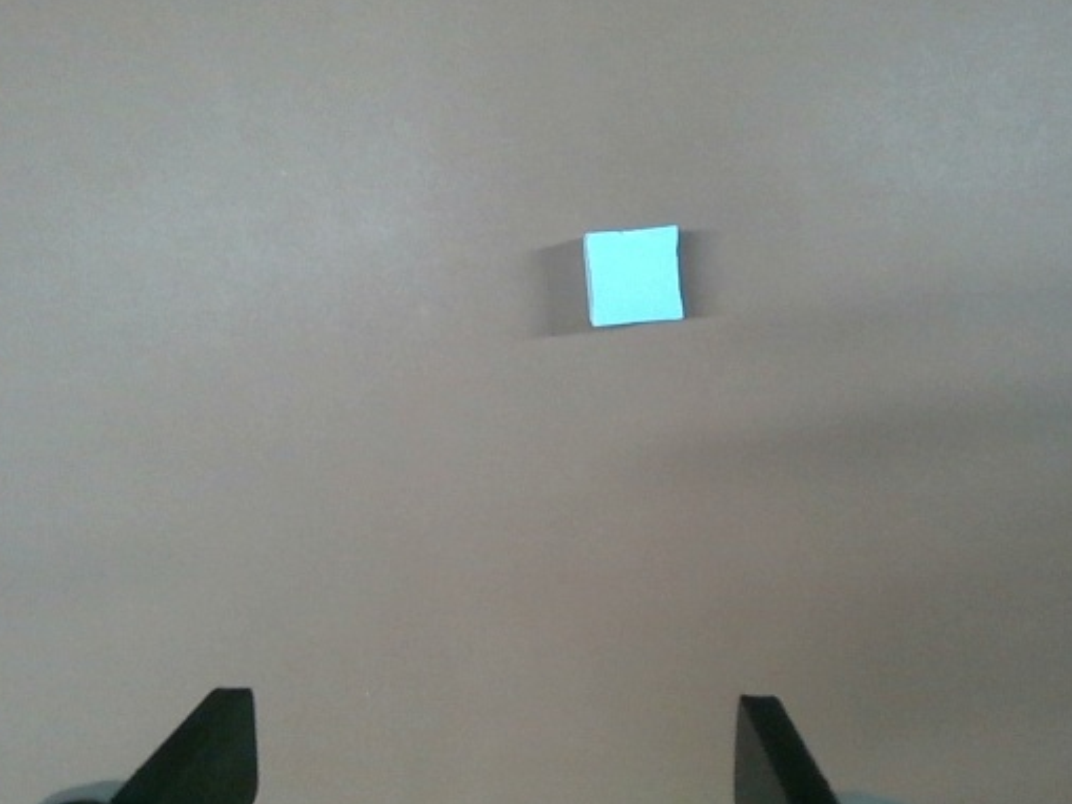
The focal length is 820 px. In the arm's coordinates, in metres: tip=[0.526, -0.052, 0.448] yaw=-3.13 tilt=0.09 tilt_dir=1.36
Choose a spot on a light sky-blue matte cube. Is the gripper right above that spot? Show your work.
Light sky-blue matte cube: at (632, 266)
Spot straight below the gripper: (545, 415)
Gap right in the image ≈ 0.059 m
Gap up in the image ≈ 0.105 m
Image right, in the arm's axes = (cos(yaw), sin(yaw)) = (cos(-3.13), sin(-3.13)) = (-1.000, -0.012)
Image up, in the arm's axes = (-sin(yaw), cos(yaw)) = (0.012, -1.000)
Move = gap right × image right + gap up × image up = 0.059 × (-1.000, -0.012) + 0.105 × (0.012, -1.000) = (-0.058, -0.106) m
Goal = tip + move = (0.526, -0.052) + (-0.058, -0.106) = (0.468, -0.158) m
Distance to move = √((-0.058)² + (-0.106)²) = 0.121 m
Lined up (within 0.02 m)? 0.121 ≥ 0.02, so no
